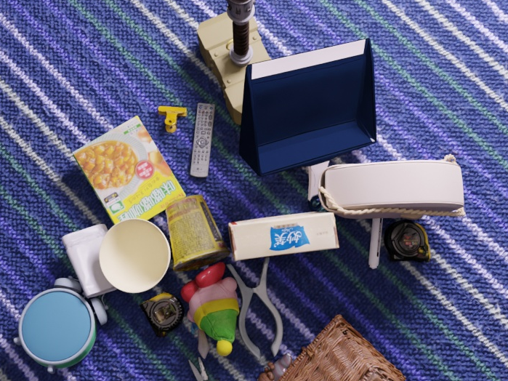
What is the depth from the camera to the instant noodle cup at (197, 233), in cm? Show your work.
Edges: (179, 199), (205, 266)
Physical span across the view ≈ 11.9 cm
Span in the image = sqrt((205 - 179)^2 + (266 - 199)^2) = 72 px
Focal length ≈ 670 px
Depth = focal length * physical span / span in the image = 670 * 11.9 / 72 = 110.7 cm
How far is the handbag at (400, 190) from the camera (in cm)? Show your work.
Edges: (319, 195), (463, 185)
Physical span across the view ≈ 22.4 cm
Span in the image = sqrt((463 - 319)^2 + (195 - 185)^2) = 144 px
Depth = focal length * physical span / span in the image = 670 * 22.4 / 144 = 104.2 cm
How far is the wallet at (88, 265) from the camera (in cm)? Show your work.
Edges: (82, 229), (104, 294)
Physical span across the view ≈ 11.5 cm
Span in the image = sqrt((104 - 82)^2 + (294 - 229)^2) = 69 px
Depth = focal length * physical span / span in the image = 670 * 11.5 / 69 = 111.7 cm
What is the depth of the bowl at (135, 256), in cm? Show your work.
Edges: (135, 218), (135, 293)
Physical span across the view ≈ 12.4 cm
Span in the image = 293 - 218 = 75 px
Depth = focal length * physical span / span in the image = 670 * 12.4 / 75 = 110.8 cm
